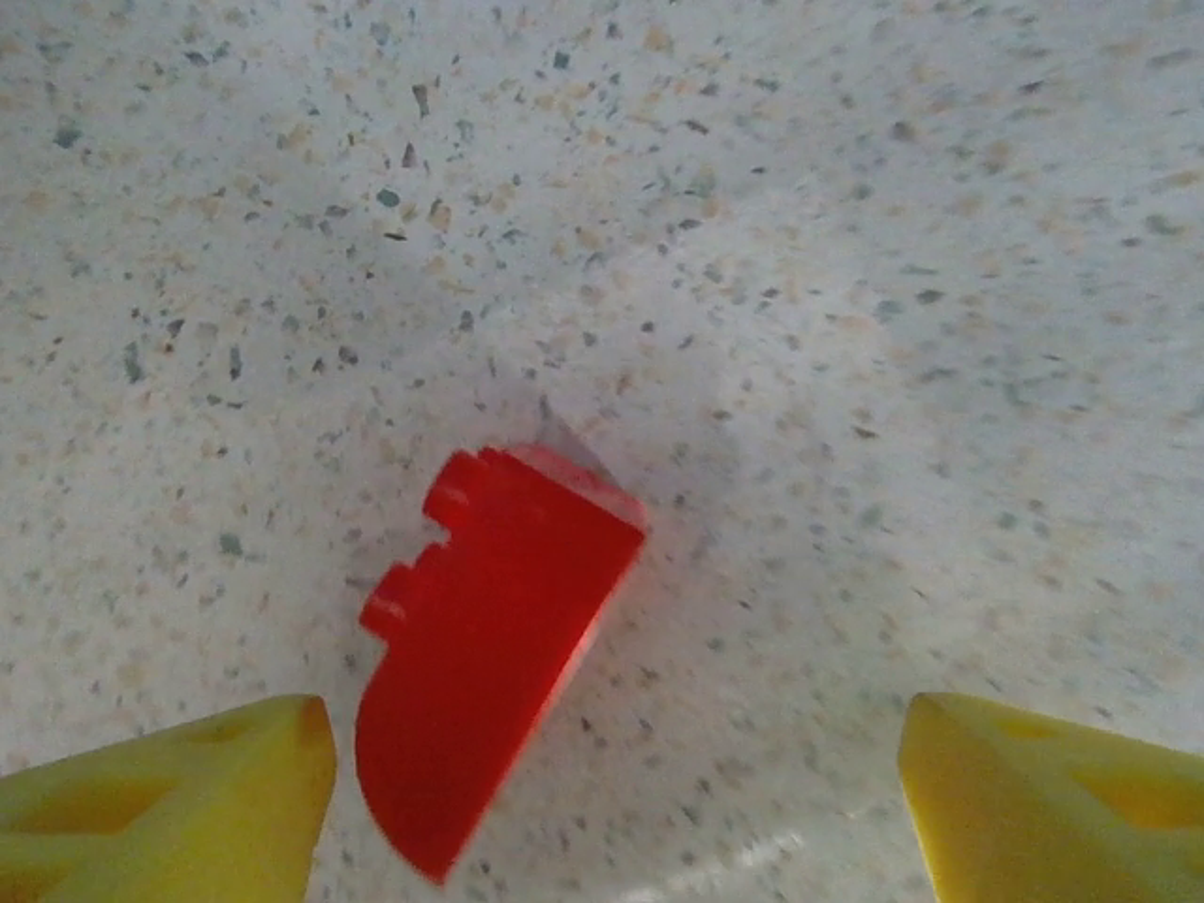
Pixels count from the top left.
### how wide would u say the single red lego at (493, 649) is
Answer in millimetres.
roughly 24 millimetres

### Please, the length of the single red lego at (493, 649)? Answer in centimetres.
roughly 5.6 centimetres

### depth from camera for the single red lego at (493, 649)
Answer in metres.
roughly 0.082 metres

